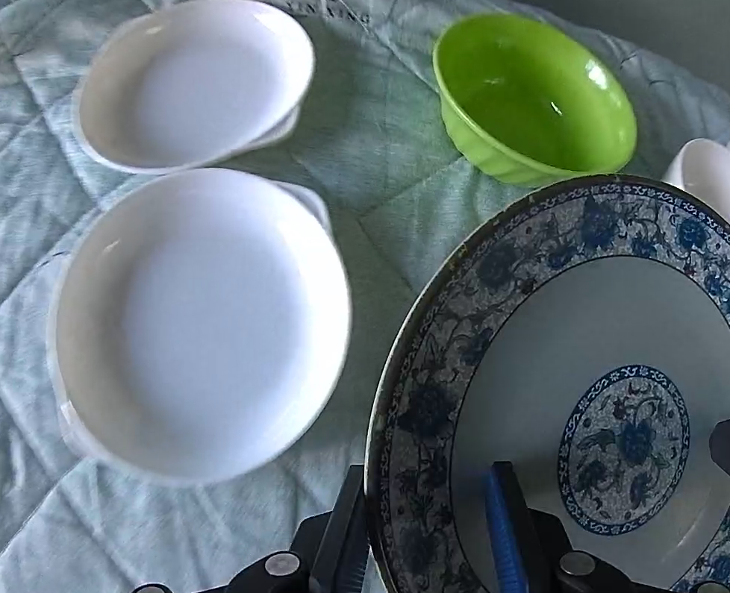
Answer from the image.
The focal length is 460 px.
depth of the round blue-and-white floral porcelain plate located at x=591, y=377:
128 millimetres.
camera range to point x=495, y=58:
254 millimetres.
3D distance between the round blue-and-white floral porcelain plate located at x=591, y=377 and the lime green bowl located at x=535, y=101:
213 millimetres.
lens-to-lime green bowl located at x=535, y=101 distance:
268 millimetres.
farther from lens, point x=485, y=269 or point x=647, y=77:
Point x=647, y=77.
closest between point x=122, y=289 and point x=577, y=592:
Point x=577, y=592.
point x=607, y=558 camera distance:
120 millimetres.
